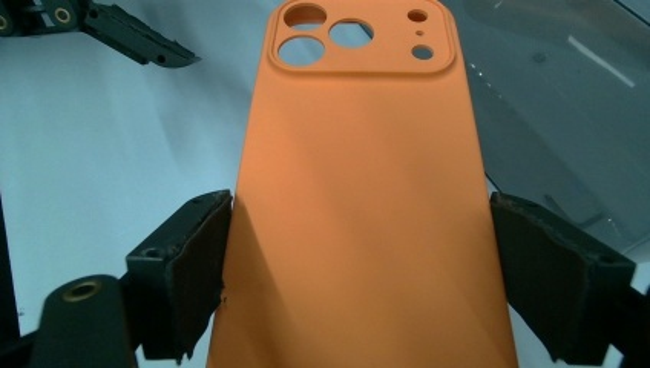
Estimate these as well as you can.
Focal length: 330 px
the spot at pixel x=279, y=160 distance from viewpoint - 8.8 centimeters
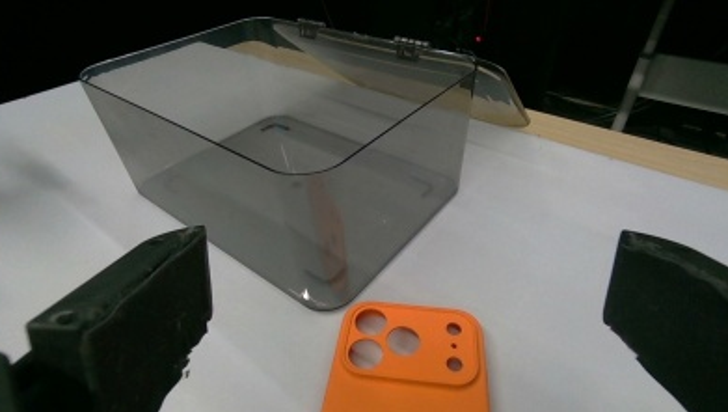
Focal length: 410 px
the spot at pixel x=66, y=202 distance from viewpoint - 32.9 centimeters
